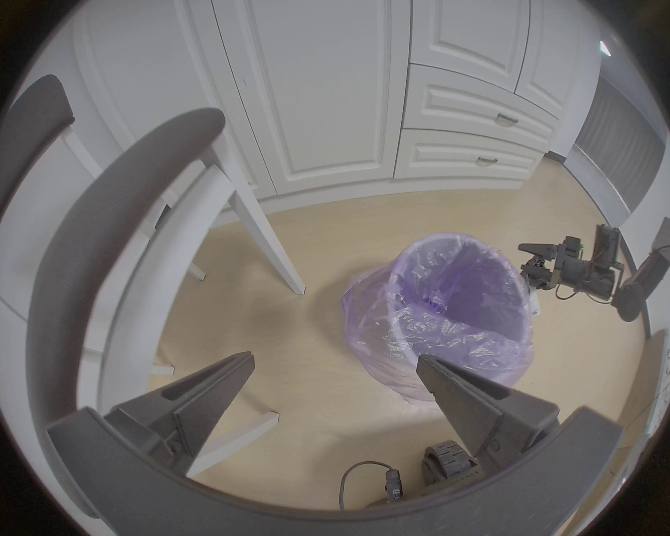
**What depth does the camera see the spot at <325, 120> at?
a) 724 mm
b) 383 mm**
b)

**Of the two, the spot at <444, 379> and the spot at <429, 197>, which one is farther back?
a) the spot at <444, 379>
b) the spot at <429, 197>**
b)

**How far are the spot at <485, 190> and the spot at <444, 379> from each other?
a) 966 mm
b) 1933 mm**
a)

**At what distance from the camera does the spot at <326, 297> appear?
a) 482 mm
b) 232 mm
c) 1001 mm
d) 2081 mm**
a)

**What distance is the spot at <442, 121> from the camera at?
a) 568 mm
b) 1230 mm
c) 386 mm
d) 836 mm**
c)

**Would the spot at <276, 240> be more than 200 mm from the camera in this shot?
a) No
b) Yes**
b)

